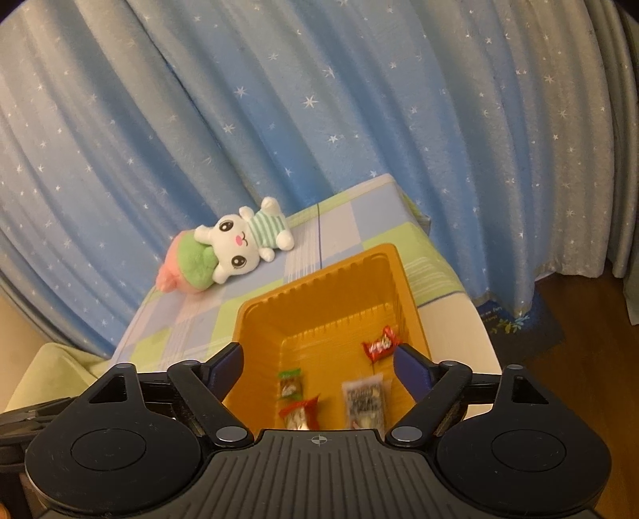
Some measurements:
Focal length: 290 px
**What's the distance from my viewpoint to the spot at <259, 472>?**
around 0.045 m

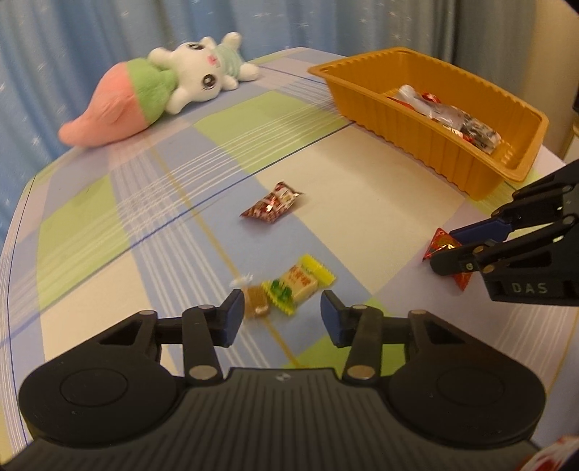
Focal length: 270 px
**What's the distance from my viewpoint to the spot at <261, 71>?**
around 0.500 m

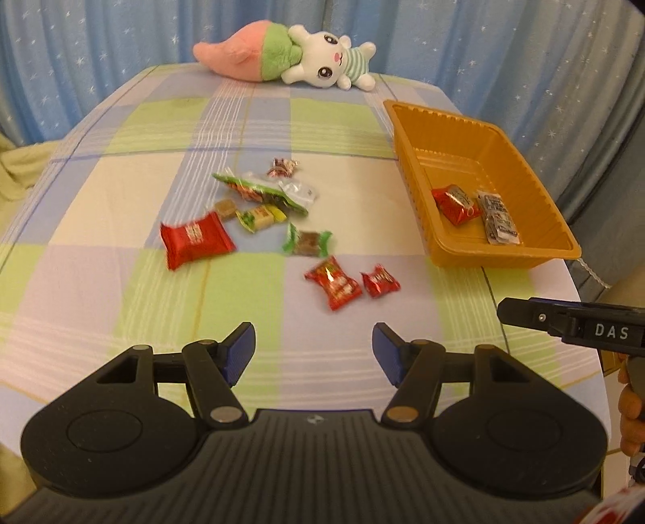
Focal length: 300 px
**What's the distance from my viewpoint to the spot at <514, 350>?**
around 0.244 m

